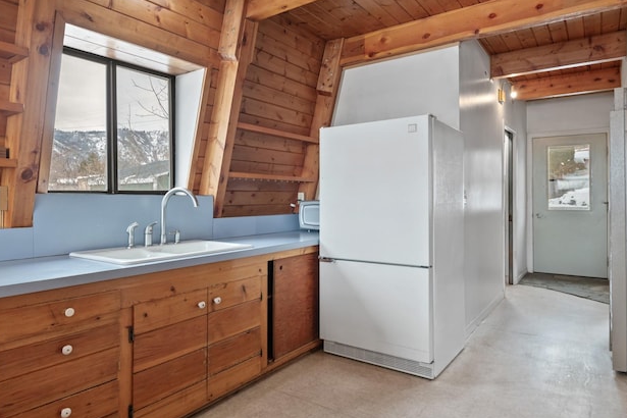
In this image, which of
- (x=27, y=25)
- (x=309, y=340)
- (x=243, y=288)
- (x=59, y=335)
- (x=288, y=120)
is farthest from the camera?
(x=288, y=120)

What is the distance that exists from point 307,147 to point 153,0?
1.81m

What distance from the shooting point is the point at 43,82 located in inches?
80.3

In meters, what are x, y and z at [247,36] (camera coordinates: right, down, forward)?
(-0.45, -1.17, 2.86)

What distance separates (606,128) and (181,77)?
5452mm

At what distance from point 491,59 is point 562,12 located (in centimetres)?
145

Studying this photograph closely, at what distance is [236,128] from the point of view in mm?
3015

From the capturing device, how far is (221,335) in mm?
2344

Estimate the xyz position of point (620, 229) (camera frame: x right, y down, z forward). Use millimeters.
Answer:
(2003, 136, 2736)

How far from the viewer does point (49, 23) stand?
201 centimetres

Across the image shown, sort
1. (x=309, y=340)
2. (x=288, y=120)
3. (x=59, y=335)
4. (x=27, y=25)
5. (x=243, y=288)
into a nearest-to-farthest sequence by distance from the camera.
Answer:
(x=59, y=335), (x=27, y=25), (x=243, y=288), (x=309, y=340), (x=288, y=120)

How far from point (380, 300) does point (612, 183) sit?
172 cm

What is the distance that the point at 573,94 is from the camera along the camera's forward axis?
5443 mm

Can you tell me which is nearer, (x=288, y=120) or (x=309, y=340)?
(x=309, y=340)

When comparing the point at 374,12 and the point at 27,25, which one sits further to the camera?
the point at 374,12

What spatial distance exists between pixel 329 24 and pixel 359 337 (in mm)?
2465

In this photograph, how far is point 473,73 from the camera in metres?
3.63

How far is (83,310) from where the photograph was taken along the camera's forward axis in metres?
1.72

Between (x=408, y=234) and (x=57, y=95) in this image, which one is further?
(x=408, y=234)

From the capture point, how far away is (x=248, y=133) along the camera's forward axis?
3265mm

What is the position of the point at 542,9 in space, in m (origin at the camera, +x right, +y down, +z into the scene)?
(1.59, -1.38, 2.90)

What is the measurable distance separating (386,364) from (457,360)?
0.55 metres

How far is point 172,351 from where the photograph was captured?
2083 millimetres
